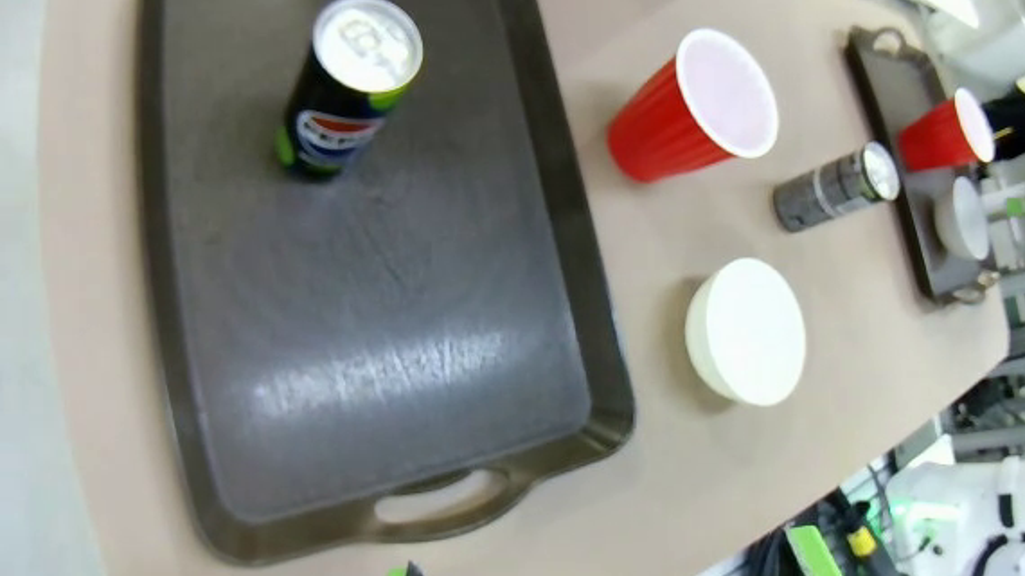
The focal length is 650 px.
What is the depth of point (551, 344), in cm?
44.7
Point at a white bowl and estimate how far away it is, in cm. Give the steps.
Pixel: (745, 317)
Edges: (745, 258), (745, 402)
Size in the image = 402 - 258 = 144 px
True size ~ 11.6 cm
Distance = focal length * true size / size in the image = 650 * 11.6 / 144 = 52.4 cm
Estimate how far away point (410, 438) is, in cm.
38.0
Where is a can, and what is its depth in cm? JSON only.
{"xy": [365, 56], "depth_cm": 27.4}
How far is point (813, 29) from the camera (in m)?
0.746
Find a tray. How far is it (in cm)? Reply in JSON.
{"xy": [382, 333], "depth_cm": 38.0}
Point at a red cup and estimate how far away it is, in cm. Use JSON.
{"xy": [725, 81], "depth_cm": 45.2}
